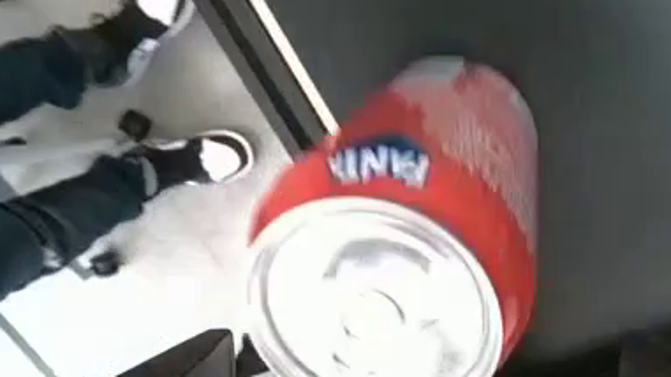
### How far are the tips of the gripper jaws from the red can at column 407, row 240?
2.3 centimeters

